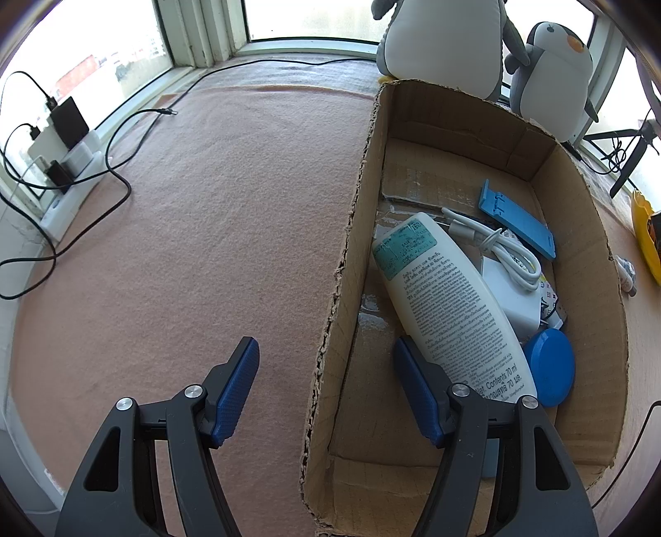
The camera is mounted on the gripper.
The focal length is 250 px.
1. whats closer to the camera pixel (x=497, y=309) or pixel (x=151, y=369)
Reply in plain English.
That's pixel (x=497, y=309).
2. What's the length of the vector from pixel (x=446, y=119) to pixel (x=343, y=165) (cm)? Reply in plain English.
I'd say 10.1 centimetres.
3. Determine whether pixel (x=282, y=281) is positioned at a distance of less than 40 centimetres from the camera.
Yes
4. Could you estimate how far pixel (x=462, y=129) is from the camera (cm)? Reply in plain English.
Estimated at 17.0 centimetres.
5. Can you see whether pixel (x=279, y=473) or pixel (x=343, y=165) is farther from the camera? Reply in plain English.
The farther one is pixel (x=343, y=165).
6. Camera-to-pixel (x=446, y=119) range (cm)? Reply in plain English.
Depth: 16.9 centimetres.
